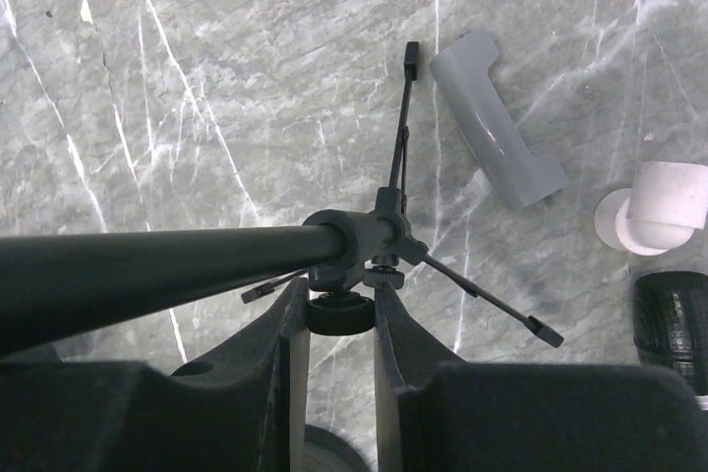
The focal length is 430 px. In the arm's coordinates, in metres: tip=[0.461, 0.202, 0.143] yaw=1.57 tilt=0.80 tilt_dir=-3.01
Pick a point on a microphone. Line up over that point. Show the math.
Microphone: pixel (681, 328)
Spot straight below the gripper: (344, 287)
Error right in the image ≈ 0.165 m
Error up in the image ≈ -0.040 m
Image right, in the arm's axes = (cos(yaw), sin(yaw)) = (cos(1.57), sin(1.57)) = (0.001, 1.000)
Image up, in the arm's axes = (-sin(yaw), cos(yaw)) = (-1.000, 0.001)
Move = error right * image right + error up * image up = 0.165 * (0.001, 1.000) + (-0.040) * (-1.000, 0.001) = (0.040, 0.165) m
New position = tip + move = (0.461, 0.202) + (0.040, 0.165) = (0.501, 0.367) m
Distance to move = sqrt(0.040^2 + 0.165^2) = 0.170 m
Lined up before moving (within 0.02 m)? 0.170 >= 0.02, so no
